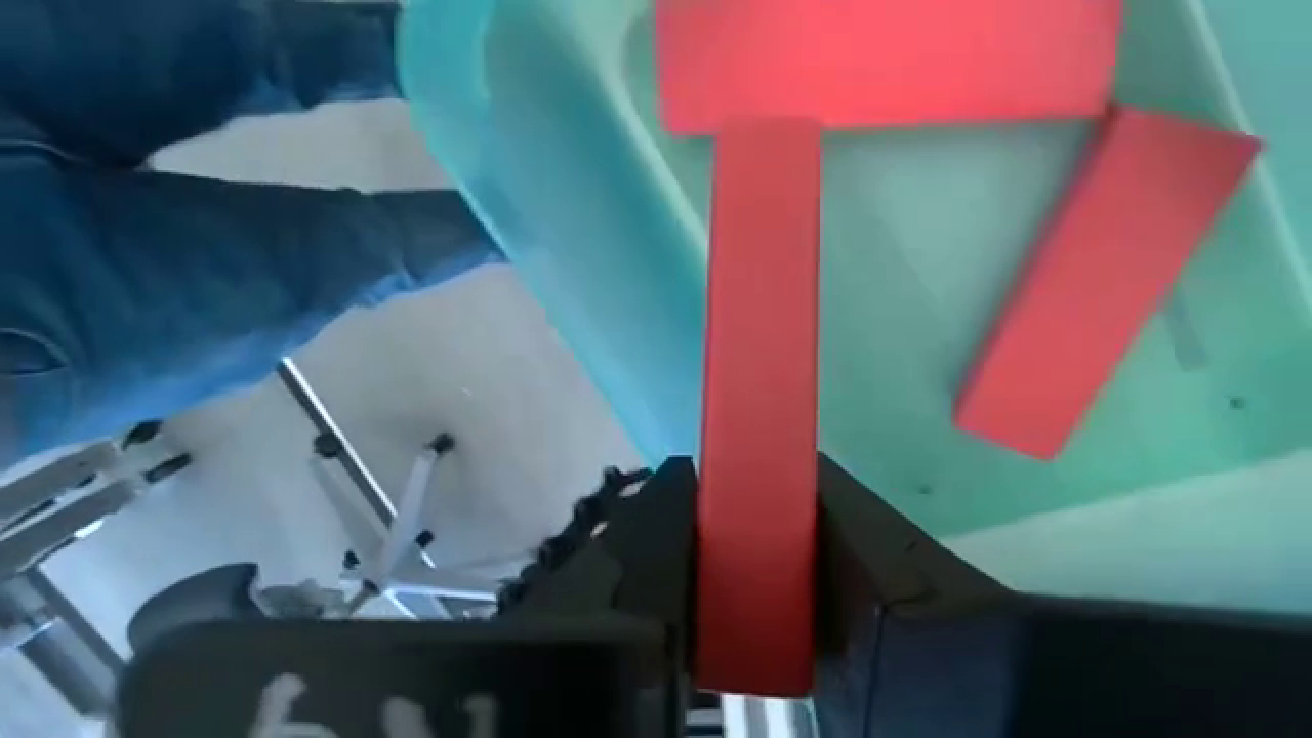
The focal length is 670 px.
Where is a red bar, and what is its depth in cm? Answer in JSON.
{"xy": [1159, 181], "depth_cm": 12.5}
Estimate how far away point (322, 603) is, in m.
1.361
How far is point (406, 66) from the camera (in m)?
0.115
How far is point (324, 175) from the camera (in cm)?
127.0
